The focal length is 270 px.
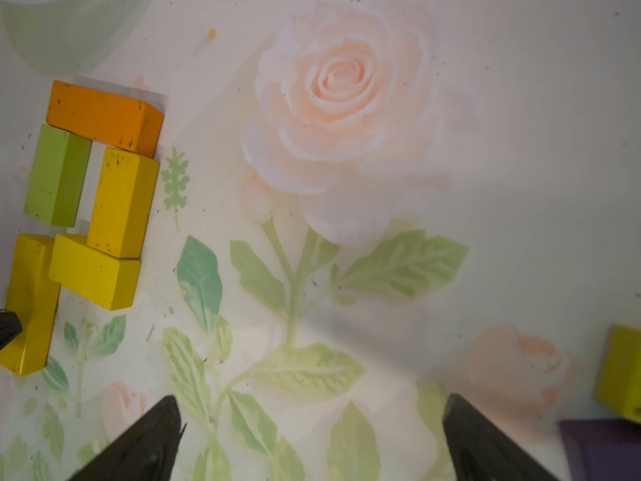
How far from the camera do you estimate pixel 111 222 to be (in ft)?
0.527

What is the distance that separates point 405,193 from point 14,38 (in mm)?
324

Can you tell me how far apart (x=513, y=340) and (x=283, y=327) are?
10.5 cm

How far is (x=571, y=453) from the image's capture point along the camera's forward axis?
10.3cm

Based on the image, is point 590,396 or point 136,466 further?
point 590,396

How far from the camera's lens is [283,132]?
14.7 centimetres

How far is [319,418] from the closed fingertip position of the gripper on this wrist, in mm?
55

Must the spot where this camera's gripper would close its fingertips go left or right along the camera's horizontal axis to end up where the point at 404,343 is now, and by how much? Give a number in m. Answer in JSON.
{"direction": "right", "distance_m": 0.042}

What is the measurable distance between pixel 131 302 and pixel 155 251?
36 millimetres

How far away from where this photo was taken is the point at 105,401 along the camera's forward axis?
0.176 m

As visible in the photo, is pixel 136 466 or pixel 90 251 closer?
pixel 136 466

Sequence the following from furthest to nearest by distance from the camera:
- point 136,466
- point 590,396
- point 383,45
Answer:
point 383,45
point 590,396
point 136,466

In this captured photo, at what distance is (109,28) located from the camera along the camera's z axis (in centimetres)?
18.5

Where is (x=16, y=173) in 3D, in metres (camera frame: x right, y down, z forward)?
(-0.242, -0.050, 0.207)

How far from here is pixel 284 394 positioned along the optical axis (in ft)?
0.468

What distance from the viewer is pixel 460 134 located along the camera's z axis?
0.124 metres

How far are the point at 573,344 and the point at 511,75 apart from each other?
10.6 cm

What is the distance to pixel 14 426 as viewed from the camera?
0.202m

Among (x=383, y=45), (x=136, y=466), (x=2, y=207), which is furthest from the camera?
(x=2, y=207)

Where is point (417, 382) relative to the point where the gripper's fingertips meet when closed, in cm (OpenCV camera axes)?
(4.8, 0.8, 3.2)

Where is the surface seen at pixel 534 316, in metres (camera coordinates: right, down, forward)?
(0.088, 0.029, 0.114)

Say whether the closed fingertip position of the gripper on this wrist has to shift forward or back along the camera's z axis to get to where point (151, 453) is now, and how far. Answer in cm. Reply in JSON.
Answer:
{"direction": "back", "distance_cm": 2.1}

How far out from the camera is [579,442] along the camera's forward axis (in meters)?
0.100

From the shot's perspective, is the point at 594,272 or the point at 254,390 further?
the point at 254,390

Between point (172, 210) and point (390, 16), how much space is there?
154 mm

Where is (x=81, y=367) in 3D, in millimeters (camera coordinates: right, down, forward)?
(-172, 85, 184)
